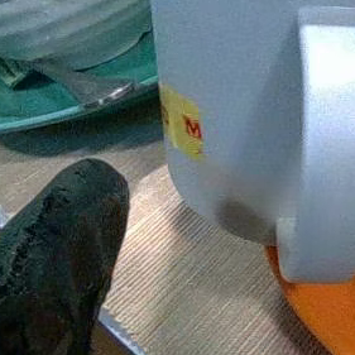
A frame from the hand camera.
Between point [257, 196] and the grey mug at [309, 41], the distance is 0.048 m.
The distance between the lens and point [178, 37] is 0.114 m.
The estimated depth of point [257, 196] from the camera is 0.124 m.
Measured in 3D, the distance from point [184, 103] to point [178, 37] is 0.017 m.
The front-to-back separation from the grey mug at [309, 41] back to point [266, 109] is 0.021 m.
The z-distance from the camera to point [184, 103] is 0.123 m.
